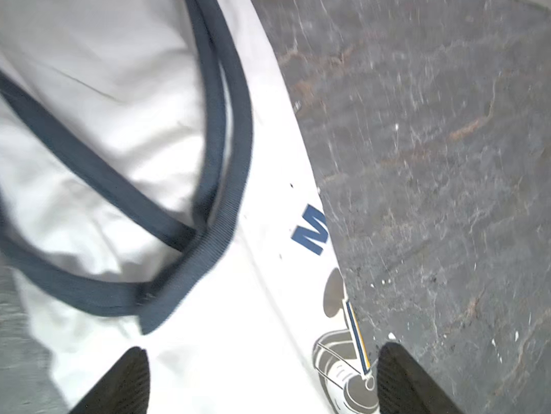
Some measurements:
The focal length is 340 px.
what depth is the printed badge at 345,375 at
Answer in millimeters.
295 millimeters

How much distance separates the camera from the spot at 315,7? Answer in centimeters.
27.1 centimeters

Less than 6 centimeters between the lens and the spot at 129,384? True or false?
false

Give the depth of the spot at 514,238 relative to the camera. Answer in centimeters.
42.1 centimeters

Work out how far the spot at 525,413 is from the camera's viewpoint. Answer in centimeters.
43.5 centimeters

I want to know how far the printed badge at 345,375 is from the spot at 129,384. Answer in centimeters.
24.8 centimeters

